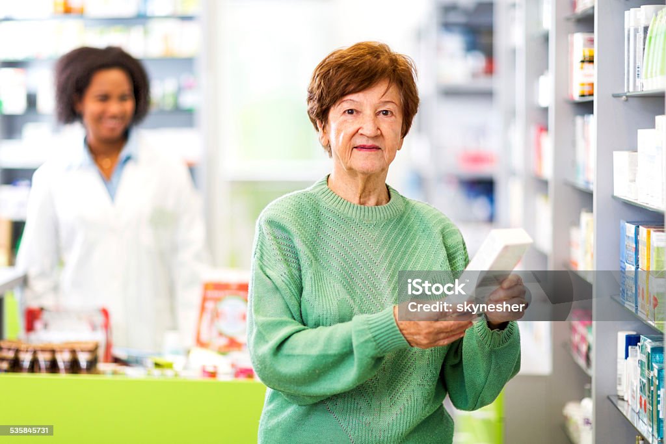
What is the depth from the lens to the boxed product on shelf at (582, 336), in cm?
315.8
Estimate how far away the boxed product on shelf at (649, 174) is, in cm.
218.2
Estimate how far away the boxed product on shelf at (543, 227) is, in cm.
409.8
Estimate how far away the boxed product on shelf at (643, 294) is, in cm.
222.9
